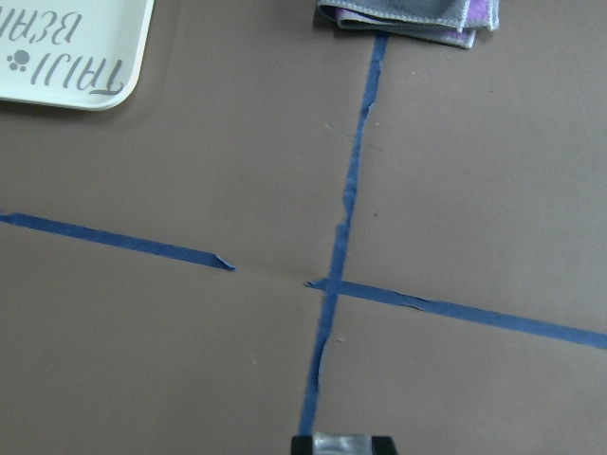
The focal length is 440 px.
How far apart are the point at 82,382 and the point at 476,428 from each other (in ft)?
0.929

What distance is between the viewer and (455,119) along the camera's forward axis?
32.9 centimetres

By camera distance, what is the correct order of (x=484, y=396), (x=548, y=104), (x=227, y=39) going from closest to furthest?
(x=484, y=396), (x=548, y=104), (x=227, y=39)

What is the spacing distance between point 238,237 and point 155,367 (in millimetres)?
112

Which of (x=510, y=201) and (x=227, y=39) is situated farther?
(x=227, y=39)

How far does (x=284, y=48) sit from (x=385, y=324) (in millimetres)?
226

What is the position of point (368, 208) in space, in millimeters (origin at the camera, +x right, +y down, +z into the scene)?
(47, -13, 325)

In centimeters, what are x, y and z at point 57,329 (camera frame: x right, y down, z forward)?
(-18.6, 7.8, 32.9)

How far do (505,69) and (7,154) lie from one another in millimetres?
397

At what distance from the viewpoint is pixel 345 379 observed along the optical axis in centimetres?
31.0

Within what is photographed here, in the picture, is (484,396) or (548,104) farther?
(548,104)

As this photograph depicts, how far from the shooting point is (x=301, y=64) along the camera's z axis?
345 millimetres

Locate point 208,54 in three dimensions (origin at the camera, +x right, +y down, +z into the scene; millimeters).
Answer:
(-77, -138, 352)

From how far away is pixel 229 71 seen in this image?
1.143ft

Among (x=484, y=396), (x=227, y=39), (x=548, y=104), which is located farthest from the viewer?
(x=227, y=39)

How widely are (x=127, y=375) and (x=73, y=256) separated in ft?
0.328

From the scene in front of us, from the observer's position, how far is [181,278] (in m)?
0.327

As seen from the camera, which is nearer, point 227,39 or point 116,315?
point 116,315

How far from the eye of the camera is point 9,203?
0.346 m

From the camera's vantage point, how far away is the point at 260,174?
1.097 ft

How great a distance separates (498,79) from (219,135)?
0.711ft

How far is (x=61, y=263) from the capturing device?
33.6cm

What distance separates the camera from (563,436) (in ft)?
0.965
